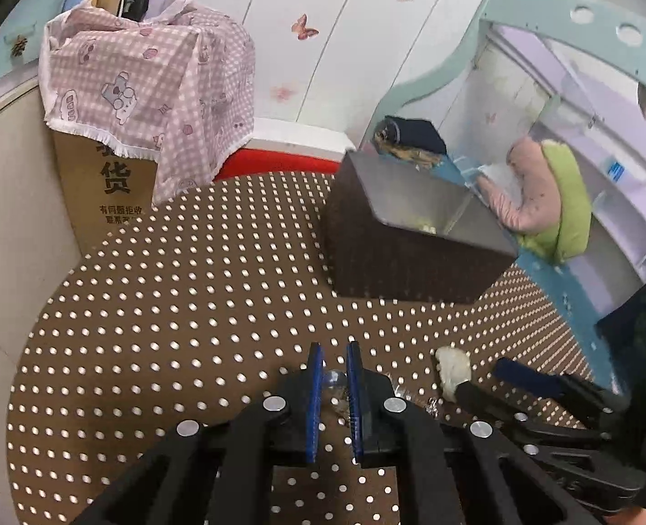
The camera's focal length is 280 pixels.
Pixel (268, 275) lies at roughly 7 in from the camera.
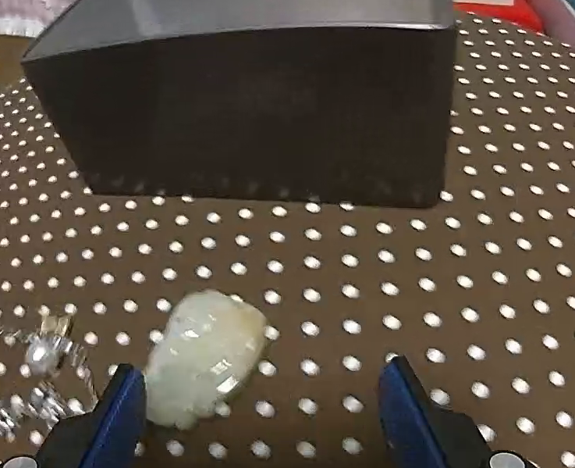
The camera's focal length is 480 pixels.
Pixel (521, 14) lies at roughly 39 in from the camera.
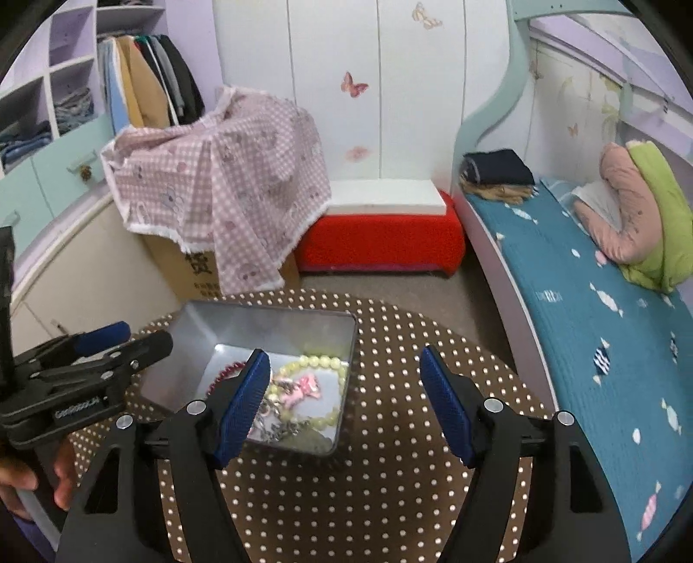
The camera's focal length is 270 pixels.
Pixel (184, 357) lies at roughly 8 in from the camera.
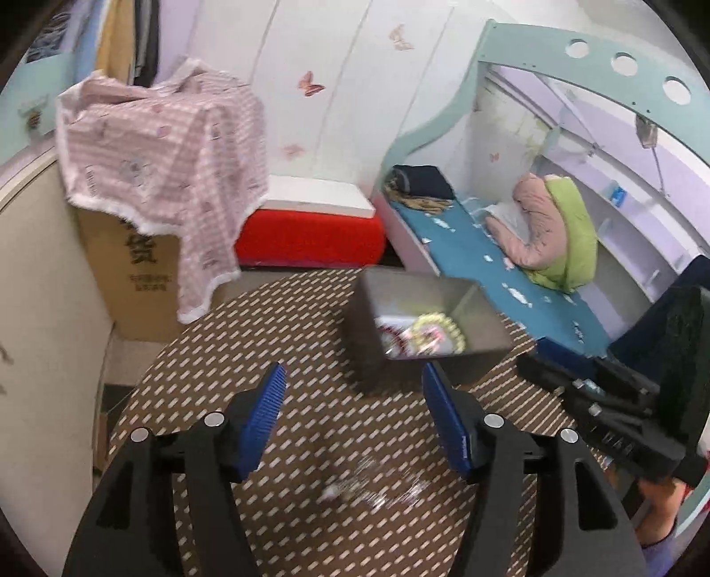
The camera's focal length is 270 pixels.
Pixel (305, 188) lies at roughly 49 in from the camera.
